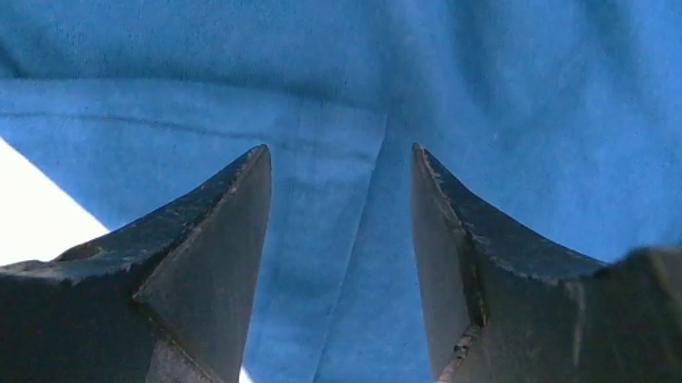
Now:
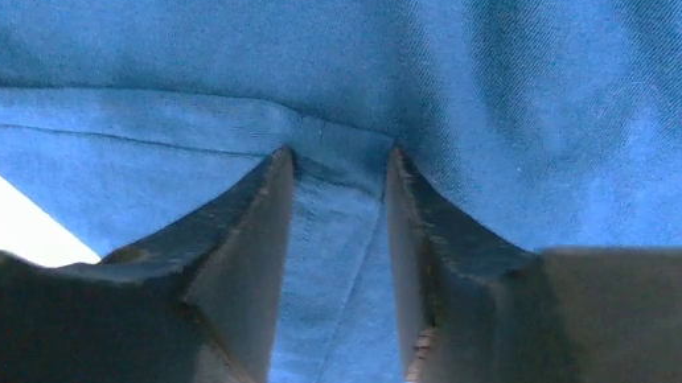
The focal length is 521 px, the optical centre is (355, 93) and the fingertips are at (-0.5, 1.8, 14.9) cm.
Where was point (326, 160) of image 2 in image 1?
[322, 137]
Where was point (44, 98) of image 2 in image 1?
[70, 88]
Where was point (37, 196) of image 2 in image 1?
[62, 180]
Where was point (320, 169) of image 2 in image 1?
[315, 146]
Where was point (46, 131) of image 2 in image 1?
[72, 118]
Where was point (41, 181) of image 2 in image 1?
[66, 166]
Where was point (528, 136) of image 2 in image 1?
[501, 103]
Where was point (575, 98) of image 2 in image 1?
[538, 66]
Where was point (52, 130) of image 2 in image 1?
[77, 116]
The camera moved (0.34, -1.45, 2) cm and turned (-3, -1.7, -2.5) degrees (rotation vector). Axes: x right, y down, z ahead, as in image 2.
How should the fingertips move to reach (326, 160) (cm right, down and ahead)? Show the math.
In image 1: (322, 137)
Lens distortion: small
Corrected for the turn = (322, 137) rotated by (3, 1.7, 2.5) degrees = (336, 108)
Disparity in y = 108 - 160 = -52 px
Pixels from centre = 108 - 93 = 15 px
Depth = (focal length · move down - pixels from centre · move ahead) / disparity = (521 · (-1.45) - 15 · 2) / (-52) = (-755.45 - 30) / (-52) = -785.45 / (-52) = 15.1 cm
Right of the camera = (x - centre x) · depth / focal length = (326 - 355) · 15.1 / 521 = -0.8 cm
Down from the camera = (y - centre y) · depth / focal length = (160 - 93) · 15.1 / 521 = 1.9 cm
Offset = (right, down, depth) - fingertips = (-0.8, 1.9, 15.1) - (-0.5, 1.8, 14.9) = (-0.3, 0.1, 0.2) cm
Would closing now pinch that exact spot? yes
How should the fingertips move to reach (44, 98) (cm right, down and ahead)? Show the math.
In image 1: (70, 88)
Lens distortion: small
Corrected for the turn = (70, 88) rotated by (3, 1.7, 2.5) degrees = (90, 49)
Disparity in y = 49 - 98 = -49 px
Pixels from centre = 49 - 93 = -44 px
Depth = (focal length · move down - pixels from centre · move ahead) / disparity = (521 · (-1.45) - (-44) · 2) / (-49) = (-755.45 - (-88)) / (-49) = -667.45 / (-49) = 13.6 cm
Right of the camera = (x - centre x) · depth / focal length = (44 - 355) · 13.6 / 521 = -8.1 cm
Down from the camera = (y - centre y) · depth / focal length = (98 - 93) · 13.6 / 521 = 0.1 cm
Offset = (right, down, depth) - fingertips = (-8.1, 0.1, 13.6) - (-0.5, 1.8, 14.9) = (-7.6, -1.7, -1.3) cm
Would closing now pinch that exact spot? no
